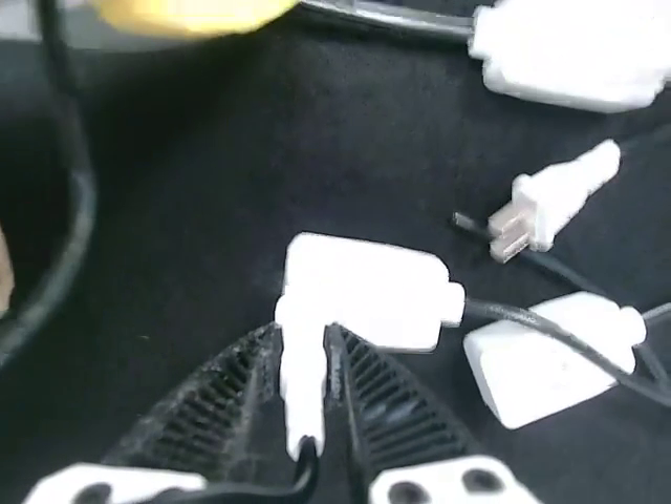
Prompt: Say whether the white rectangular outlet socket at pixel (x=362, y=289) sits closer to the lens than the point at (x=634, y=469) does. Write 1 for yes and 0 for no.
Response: 1

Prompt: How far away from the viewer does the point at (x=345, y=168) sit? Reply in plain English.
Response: Its depth is about 14.3 cm.

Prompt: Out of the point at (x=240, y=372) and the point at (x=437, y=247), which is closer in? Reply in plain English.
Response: It looks like the point at (x=240, y=372) is nearer.

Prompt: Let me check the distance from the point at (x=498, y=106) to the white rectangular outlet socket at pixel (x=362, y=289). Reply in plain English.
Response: It's about 6.7 cm.

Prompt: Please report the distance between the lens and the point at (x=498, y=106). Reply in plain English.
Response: Roughly 14.0 cm from the viewpoint.

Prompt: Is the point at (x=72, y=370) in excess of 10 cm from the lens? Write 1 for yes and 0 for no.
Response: 1

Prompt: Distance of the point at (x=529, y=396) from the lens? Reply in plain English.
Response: I'd say 14.5 cm.

